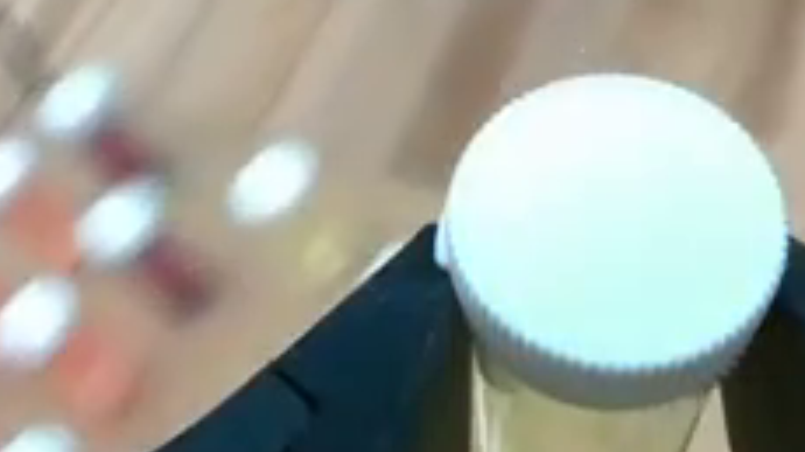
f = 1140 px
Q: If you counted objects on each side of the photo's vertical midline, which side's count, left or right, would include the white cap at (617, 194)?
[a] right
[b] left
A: [a] right
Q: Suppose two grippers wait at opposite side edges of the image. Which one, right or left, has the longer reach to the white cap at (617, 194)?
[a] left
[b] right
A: [a] left
